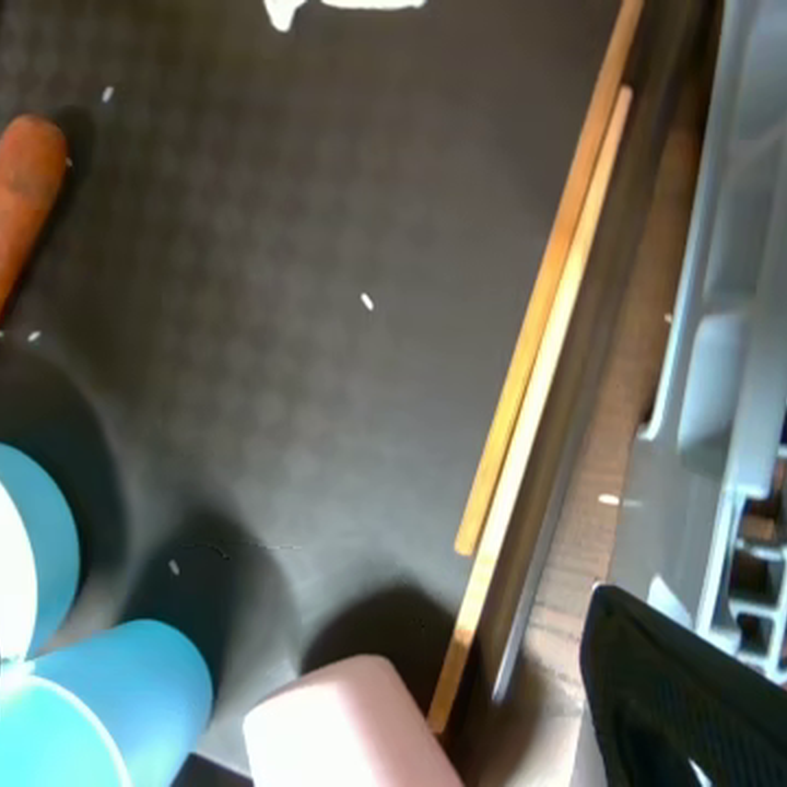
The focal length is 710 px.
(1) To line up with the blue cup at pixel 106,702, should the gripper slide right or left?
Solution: left
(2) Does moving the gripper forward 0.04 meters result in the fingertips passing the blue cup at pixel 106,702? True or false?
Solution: false
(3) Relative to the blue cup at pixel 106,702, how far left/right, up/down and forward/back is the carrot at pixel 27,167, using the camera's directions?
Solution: left 0.047 meters, then up 0.195 meters, then forward 0.056 meters
